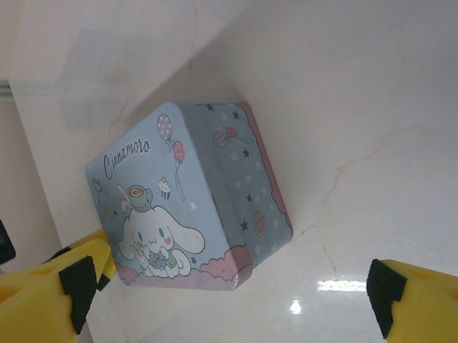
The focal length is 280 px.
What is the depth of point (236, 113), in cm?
21.3
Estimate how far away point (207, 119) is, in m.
0.187
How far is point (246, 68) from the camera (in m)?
0.224
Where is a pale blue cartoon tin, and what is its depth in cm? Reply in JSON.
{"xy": [189, 205], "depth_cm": 18.4}
